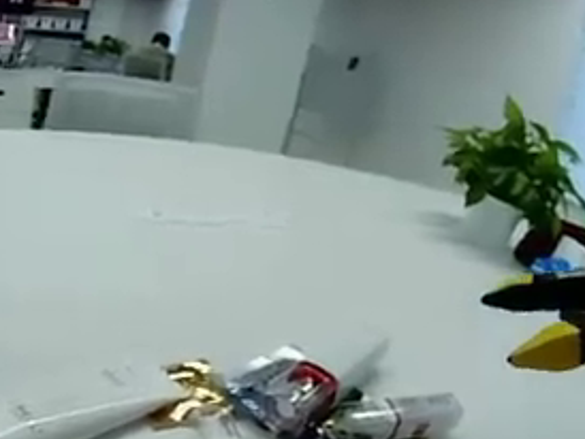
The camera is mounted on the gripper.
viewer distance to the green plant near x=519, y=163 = 40 in
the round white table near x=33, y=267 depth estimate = 16 in
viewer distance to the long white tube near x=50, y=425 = 9 in
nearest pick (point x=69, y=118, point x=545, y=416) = point x=545, y=416
